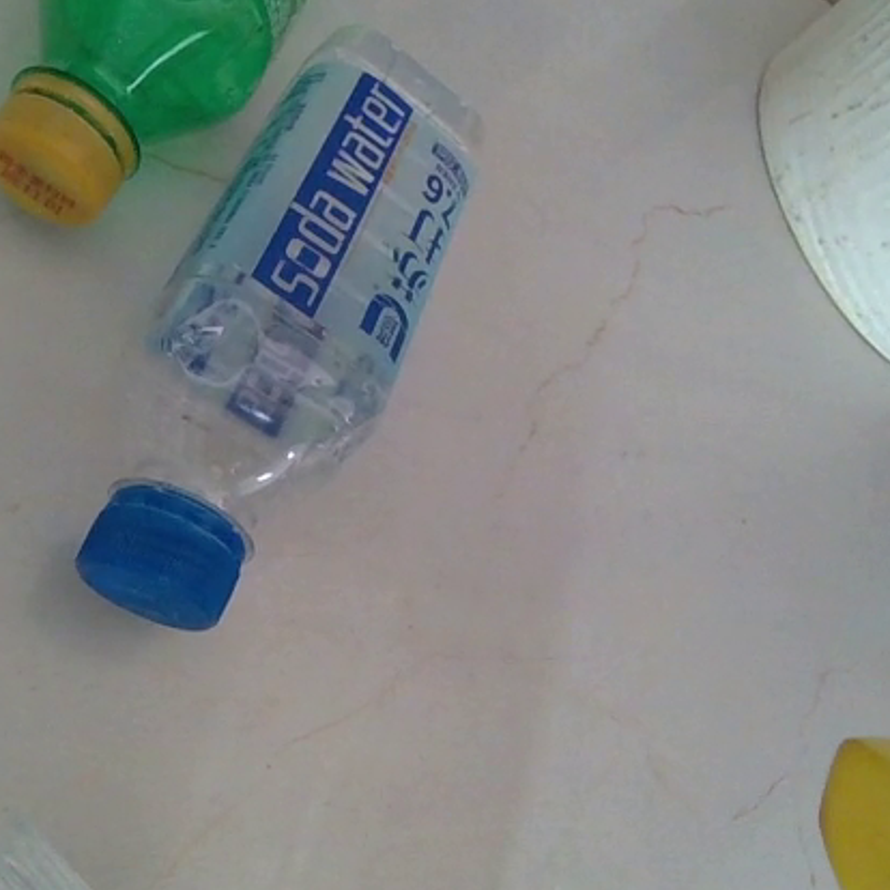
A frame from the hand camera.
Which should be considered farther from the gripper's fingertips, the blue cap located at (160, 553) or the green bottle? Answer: the green bottle
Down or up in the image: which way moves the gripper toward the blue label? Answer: up
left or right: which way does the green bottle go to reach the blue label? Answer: right
